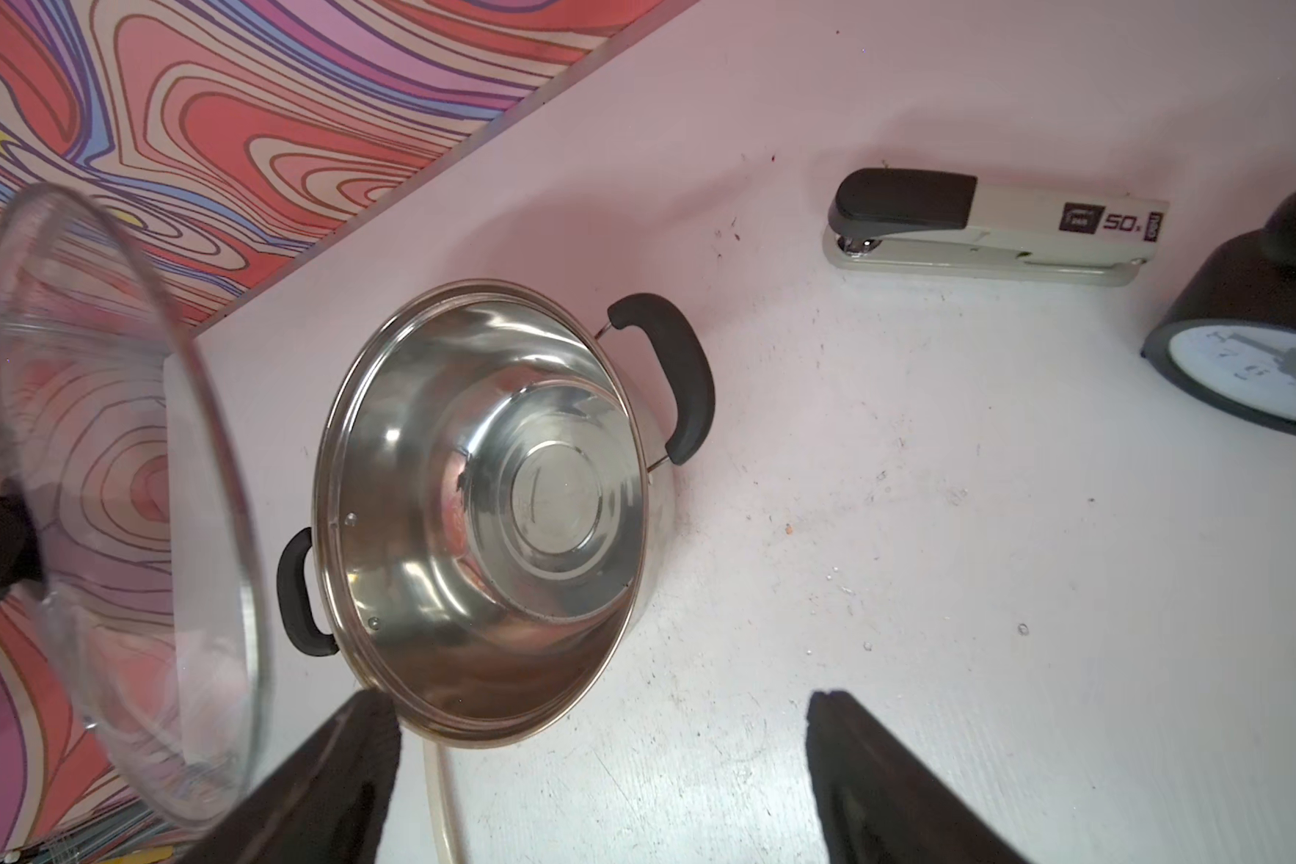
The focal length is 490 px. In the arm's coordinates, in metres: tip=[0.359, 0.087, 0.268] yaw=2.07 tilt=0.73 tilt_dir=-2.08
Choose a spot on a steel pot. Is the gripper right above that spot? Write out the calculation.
Steel pot: pixel (490, 530)
Spot straight below the gripper: (782, 572)
Gap right in the picture ≈ -0.243 m
Gap up in the picture ≈ 0.021 m
Picture right, in the arm's axes = (cos(yaw), sin(yaw)) = (cos(2.07), sin(2.07)) = (-0.479, 0.878)
Picture up, in the arm's axes = (-sin(yaw), cos(yaw)) = (-0.878, -0.479)
Move = gap right × picture right + gap up × picture up = -0.243 × (-0.479, 0.878) + 0.021 × (-0.878, -0.479) = (0.098, -0.223) m
Goal = tip + move = (0.359, 0.087) + (0.098, -0.223) = (0.457, -0.136) m
Length of the move = √(0.098² + (-0.223)²) = 0.244 m
Lined up (within 0.02 m)? 0.244 ≥ 0.02, so no
